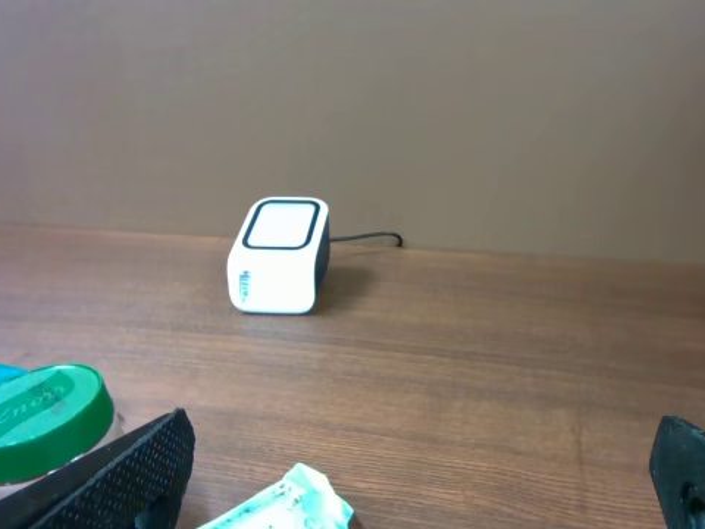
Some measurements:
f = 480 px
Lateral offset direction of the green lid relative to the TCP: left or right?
left
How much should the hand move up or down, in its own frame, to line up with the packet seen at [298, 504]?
6.3 in down
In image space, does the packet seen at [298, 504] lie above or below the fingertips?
Below
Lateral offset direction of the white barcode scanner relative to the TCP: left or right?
left
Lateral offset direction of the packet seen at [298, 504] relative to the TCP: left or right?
left
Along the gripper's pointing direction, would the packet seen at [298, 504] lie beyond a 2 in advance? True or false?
True
